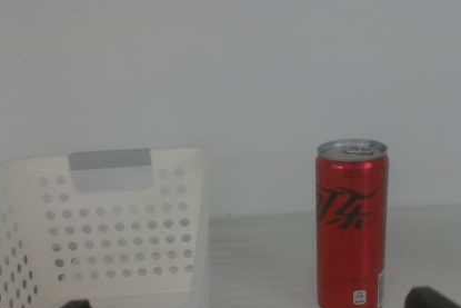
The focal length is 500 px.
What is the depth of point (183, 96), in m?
0.581
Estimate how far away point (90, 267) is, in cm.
47.8
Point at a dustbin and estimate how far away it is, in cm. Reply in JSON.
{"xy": [123, 224], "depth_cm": 46.6}
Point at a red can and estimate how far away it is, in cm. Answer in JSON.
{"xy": [351, 229], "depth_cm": 39.0}
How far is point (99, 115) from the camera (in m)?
0.588
